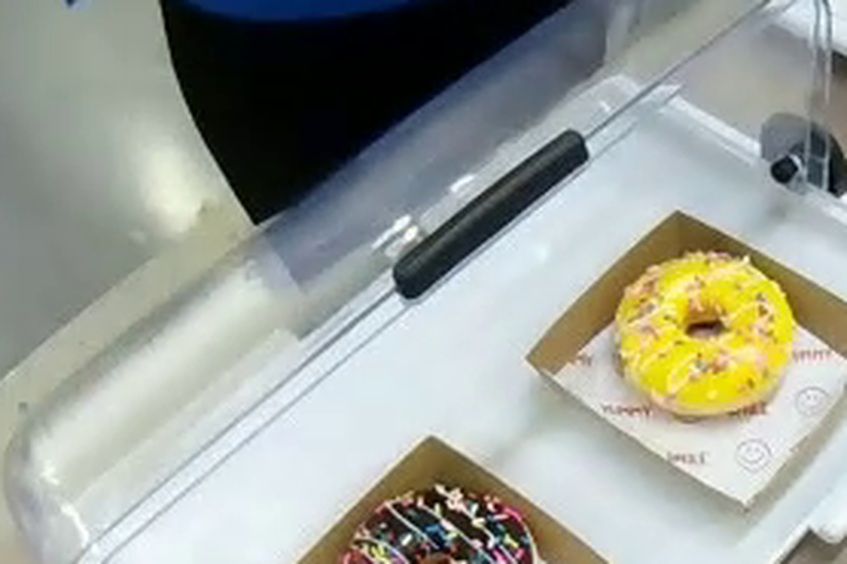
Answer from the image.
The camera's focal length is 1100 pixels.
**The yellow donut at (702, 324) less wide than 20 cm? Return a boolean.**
true

